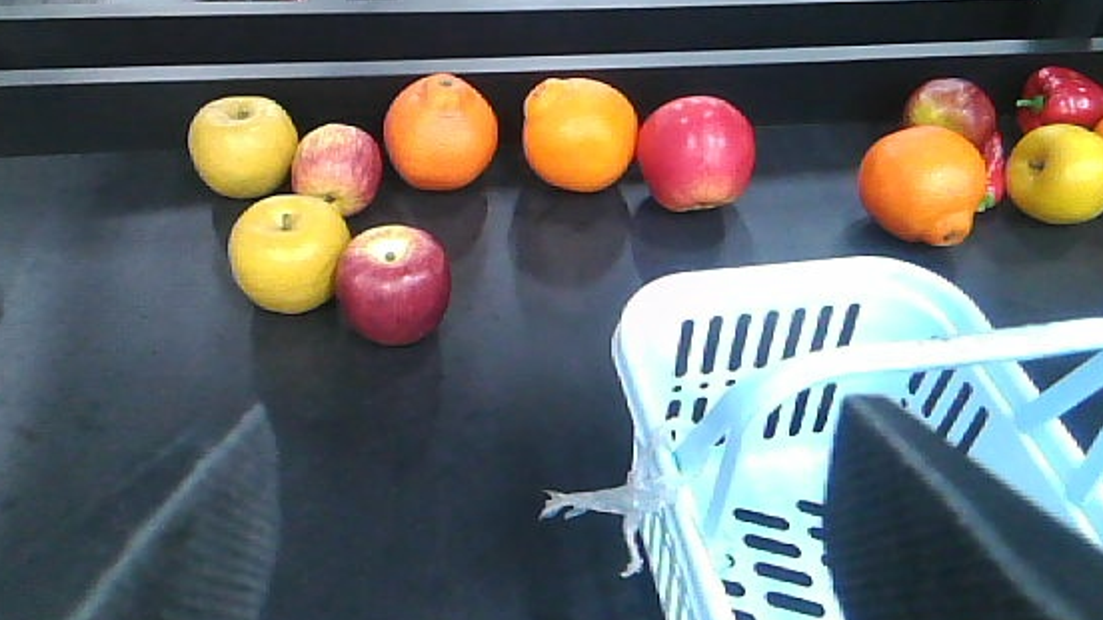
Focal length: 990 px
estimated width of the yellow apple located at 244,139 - 7.7 cm
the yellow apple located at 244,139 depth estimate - 74.4 cm
